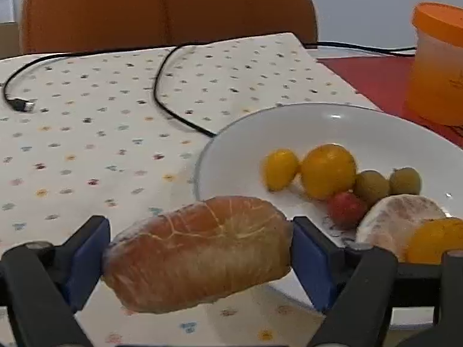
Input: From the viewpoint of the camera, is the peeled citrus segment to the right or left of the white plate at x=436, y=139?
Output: left
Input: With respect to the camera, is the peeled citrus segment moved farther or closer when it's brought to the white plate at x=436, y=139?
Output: farther
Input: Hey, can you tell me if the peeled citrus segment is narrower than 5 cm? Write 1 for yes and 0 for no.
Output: 1
